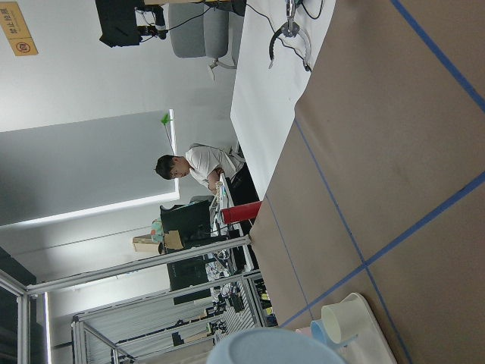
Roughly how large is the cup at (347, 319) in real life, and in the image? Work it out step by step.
Real size ≈ 9.4 cm
Edges: (324, 326), (366, 314)
Size in pixels = √((366 − 324)² + (326 − 314)²) = 44 px
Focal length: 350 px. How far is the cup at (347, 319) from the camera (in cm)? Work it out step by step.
Distance from the camera = focal length × real size ÷ size in pixels = 350 × 9.4 ÷ 44 = 74.8 cm
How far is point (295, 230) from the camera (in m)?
1.04
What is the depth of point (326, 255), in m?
0.87
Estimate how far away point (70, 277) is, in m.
1.36
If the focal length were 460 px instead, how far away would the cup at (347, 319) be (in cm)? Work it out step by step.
Distance from the camera = focal length × real size ÷ size in pixels = 460 × 9.4 ÷ 44 = 98.3 cm
